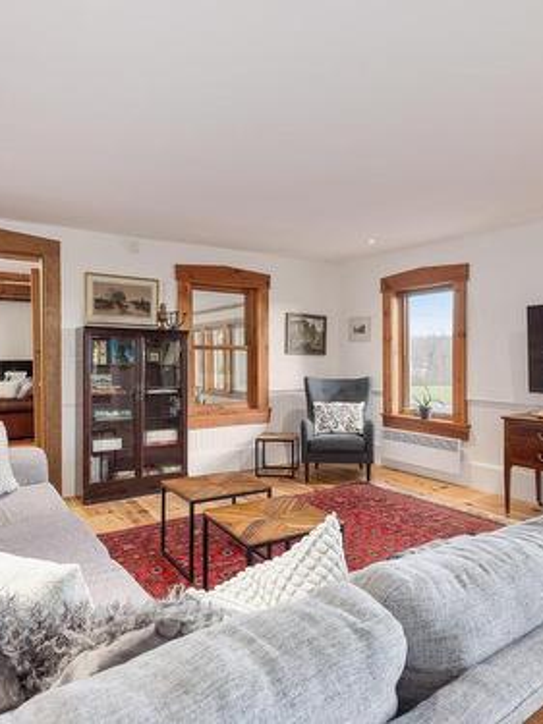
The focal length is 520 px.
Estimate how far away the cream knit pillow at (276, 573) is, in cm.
102.0
